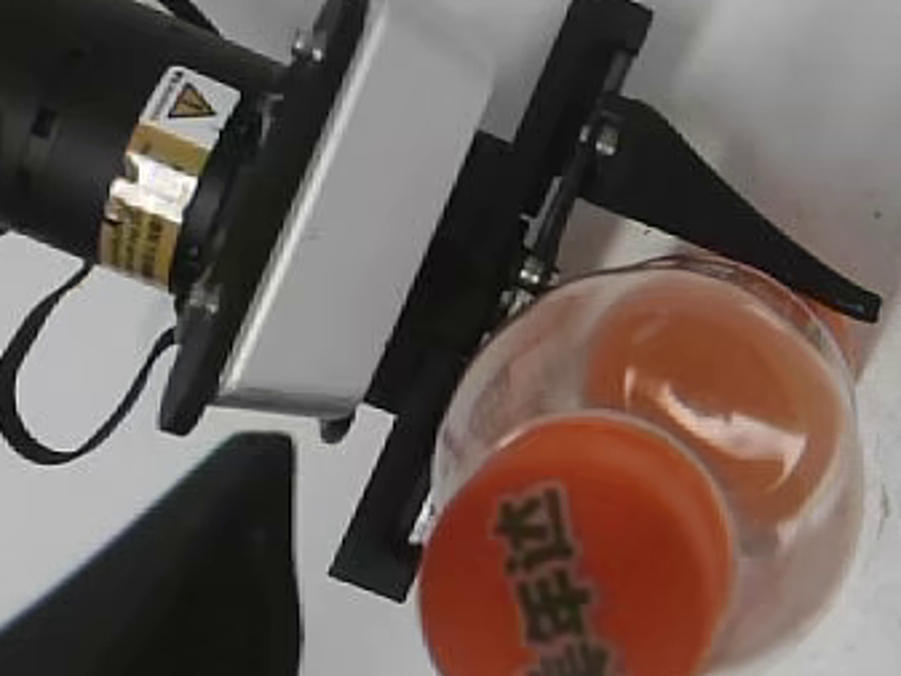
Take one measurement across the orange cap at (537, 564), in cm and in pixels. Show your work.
True size: about 2.9 cm
Opposite edges: (436, 524), (712, 634)
Size in the image = sqrt((712 - 436)^2 + (634 - 524)^2) = 297 px
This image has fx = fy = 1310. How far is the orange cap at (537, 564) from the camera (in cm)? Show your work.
Depth = focal length * true size / size in the image = 1310 * 2.9 / 297 = 12.8 cm
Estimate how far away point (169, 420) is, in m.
0.216
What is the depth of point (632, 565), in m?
0.127
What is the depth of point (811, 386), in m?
0.182
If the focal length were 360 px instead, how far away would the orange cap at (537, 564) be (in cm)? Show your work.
Depth = focal length * true size / size in the image = 360 * 2.9 / 297 = 3.5 cm
